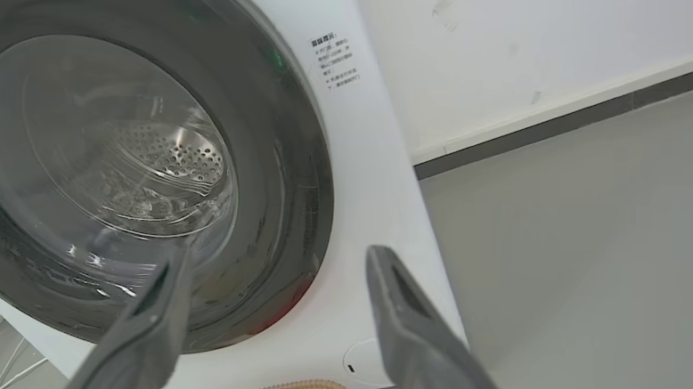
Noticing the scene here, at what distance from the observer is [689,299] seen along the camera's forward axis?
2.176ft

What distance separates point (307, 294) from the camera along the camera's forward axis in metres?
0.542

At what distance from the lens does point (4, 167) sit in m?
0.467

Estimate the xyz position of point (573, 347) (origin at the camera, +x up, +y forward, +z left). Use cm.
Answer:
(-21.6, 65.6, -31.4)

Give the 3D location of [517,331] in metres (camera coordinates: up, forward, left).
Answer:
(-0.210, 0.705, -0.256)

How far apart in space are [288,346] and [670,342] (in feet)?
1.641

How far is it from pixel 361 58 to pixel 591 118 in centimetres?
86.4

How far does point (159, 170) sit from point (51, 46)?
170mm

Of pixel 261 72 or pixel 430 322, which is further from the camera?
pixel 261 72

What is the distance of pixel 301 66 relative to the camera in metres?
0.399

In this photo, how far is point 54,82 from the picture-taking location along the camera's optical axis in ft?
1.392

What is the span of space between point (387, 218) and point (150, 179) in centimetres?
28.4

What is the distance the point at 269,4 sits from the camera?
1.234ft

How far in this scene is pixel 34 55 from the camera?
0.402 m

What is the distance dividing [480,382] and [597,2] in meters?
1.084

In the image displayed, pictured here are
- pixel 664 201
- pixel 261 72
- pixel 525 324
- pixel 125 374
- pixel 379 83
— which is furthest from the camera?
pixel 664 201

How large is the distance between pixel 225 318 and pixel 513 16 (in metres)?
0.832

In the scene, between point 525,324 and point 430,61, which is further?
point 430,61

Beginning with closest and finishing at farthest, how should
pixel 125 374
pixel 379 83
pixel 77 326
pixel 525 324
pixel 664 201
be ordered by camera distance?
pixel 125 374 < pixel 379 83 < pixel 77 326 < pixel 525 324 < pixel 664 201

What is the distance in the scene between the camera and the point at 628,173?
0.921 m

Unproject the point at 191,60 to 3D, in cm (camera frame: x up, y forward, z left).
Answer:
(11.1, 36.1, 12.9)

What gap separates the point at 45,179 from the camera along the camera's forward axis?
0.492 metres

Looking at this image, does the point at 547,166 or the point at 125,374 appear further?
the point at 547,166
